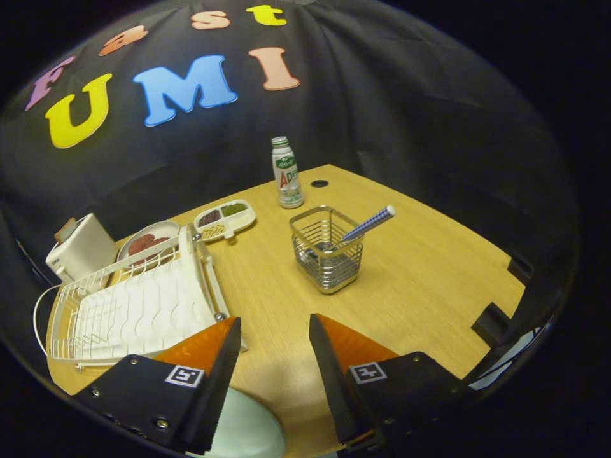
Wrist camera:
### Find a small bottle and give the pixel.
<287, 173>

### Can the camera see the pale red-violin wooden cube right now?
nope

### Verify: the spot at <189, 250> has smaller depth from the camera than the spot at <293, 315>.
yep

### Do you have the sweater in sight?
nope

### Compute the depth of the spot at <294, 334> in camera coordinates. Report lengths in millimeters. No need to be exact. Reply in plain English.
230 mm or so.

